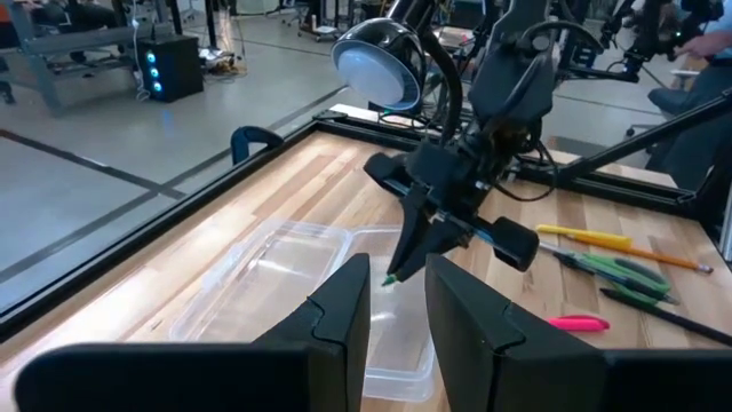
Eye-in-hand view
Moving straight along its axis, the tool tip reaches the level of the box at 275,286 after 27.5 centimeters.
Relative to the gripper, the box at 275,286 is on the left.
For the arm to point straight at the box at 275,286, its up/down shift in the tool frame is 17.5 centimeters down.
